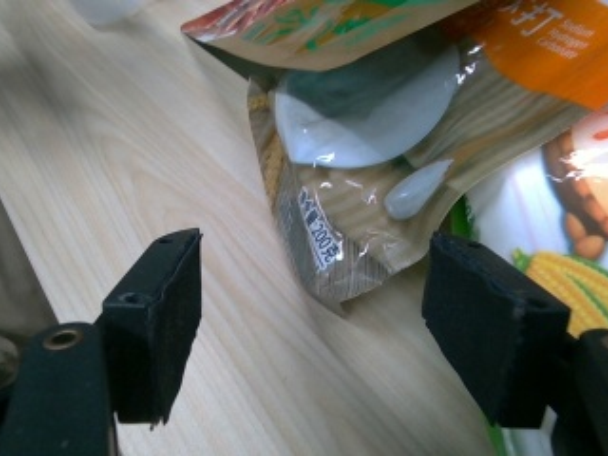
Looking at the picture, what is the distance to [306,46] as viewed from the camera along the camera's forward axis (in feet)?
0.589

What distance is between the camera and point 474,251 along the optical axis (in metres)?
0.090

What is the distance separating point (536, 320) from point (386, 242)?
0.073 meters

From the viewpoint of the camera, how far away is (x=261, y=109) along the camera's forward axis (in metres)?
0.220

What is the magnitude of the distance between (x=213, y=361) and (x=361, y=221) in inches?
3.10

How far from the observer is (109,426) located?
0.157 ft

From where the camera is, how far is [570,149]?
0.120 meters

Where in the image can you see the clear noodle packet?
[356, 190]

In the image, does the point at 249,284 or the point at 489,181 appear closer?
the point at 489,181

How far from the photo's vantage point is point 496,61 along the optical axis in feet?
0.515

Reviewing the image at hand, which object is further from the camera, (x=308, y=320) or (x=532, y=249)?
(x=308, y=320)

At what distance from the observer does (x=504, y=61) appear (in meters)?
0.155

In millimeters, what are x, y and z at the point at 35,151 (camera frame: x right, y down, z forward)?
(-168, -48, 245)

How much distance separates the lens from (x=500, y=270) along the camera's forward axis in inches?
3.20

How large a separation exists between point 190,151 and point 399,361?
0.497 ft

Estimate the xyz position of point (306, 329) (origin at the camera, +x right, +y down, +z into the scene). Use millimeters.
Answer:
(1, 39, 161)

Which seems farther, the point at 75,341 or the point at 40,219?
the point at 40,219

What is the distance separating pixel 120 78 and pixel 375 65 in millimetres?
188
